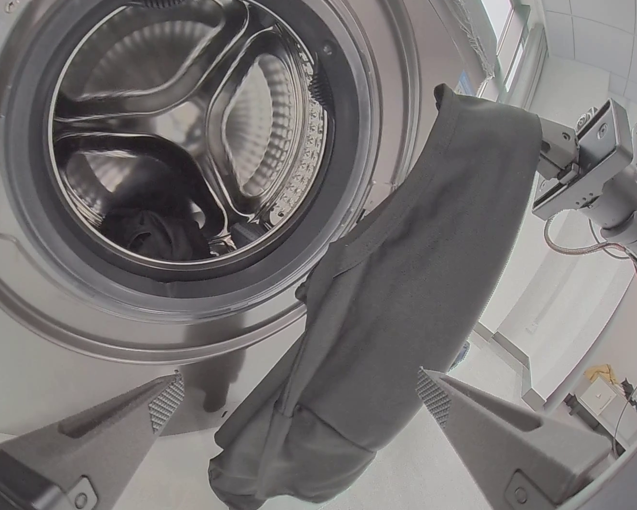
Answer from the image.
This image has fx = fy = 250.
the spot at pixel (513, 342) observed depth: 1.993 m
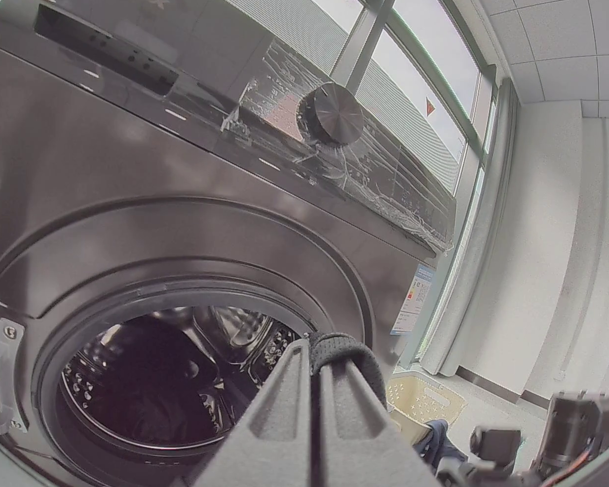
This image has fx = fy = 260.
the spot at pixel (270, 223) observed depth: 0.223 m
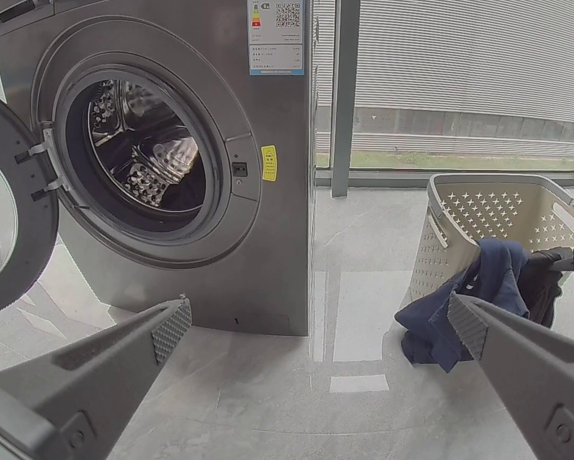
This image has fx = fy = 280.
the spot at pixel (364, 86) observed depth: 0.986 m
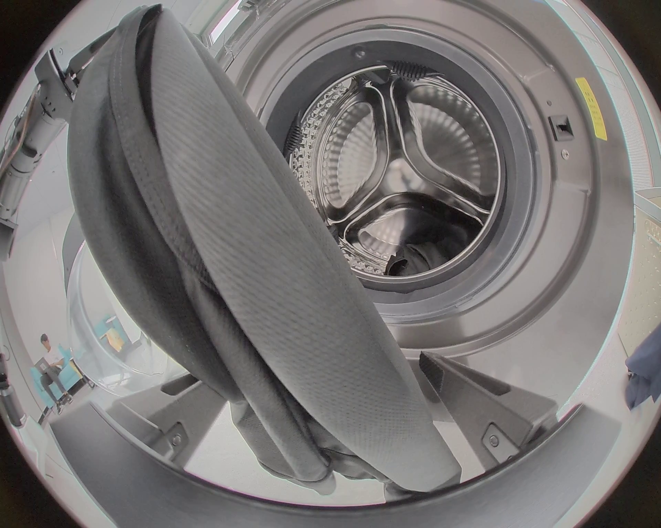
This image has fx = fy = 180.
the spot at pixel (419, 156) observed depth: 0.336 m
